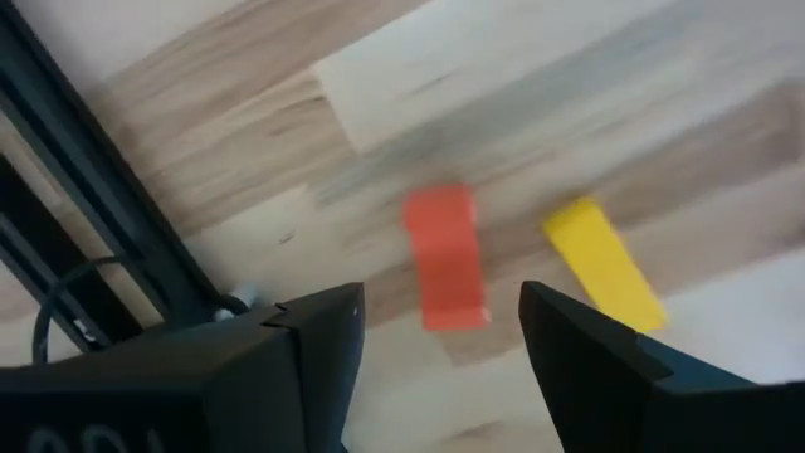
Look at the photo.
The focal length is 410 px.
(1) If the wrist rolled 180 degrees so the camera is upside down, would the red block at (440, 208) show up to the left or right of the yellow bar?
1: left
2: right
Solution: 2
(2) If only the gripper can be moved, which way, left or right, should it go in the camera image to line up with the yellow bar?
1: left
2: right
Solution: 2
